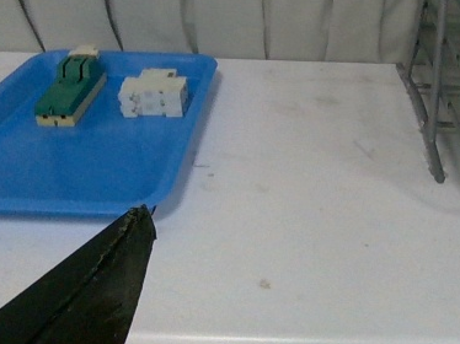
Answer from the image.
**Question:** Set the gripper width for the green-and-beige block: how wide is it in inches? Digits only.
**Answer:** 2

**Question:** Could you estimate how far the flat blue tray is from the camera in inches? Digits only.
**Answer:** 21

